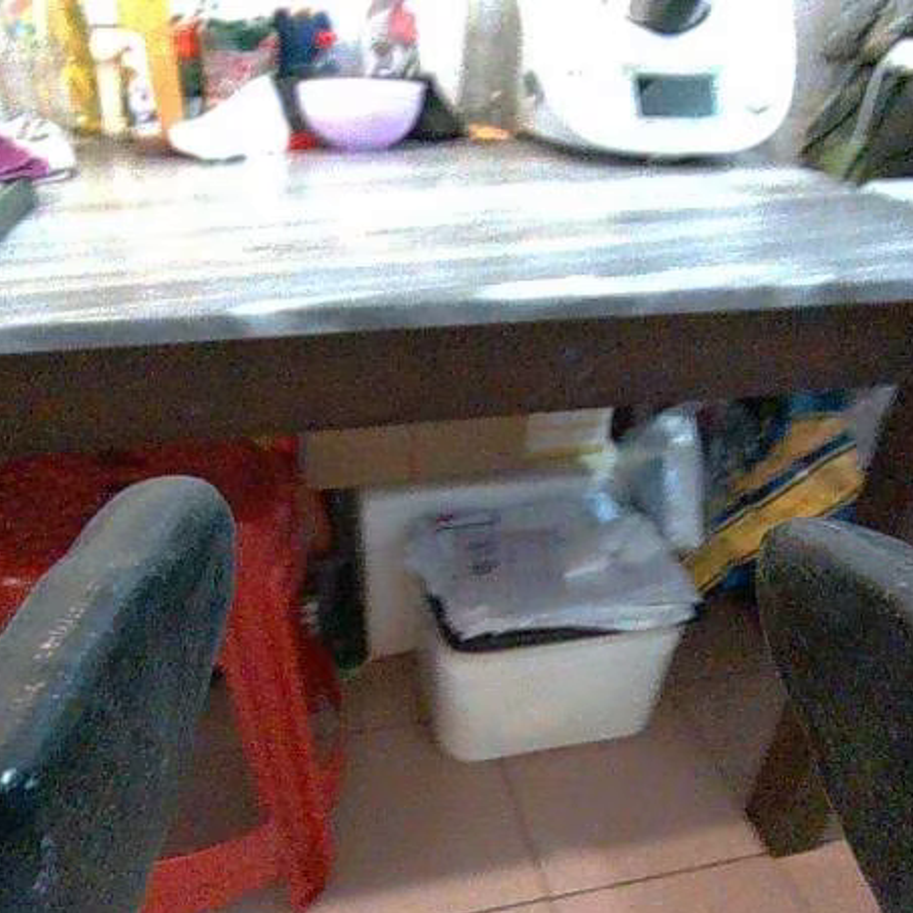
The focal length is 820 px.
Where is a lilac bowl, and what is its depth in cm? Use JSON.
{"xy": [352, 112], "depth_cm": 84.1}
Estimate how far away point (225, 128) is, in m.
0.84
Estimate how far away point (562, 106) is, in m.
0.83
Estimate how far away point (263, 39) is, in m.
0.86
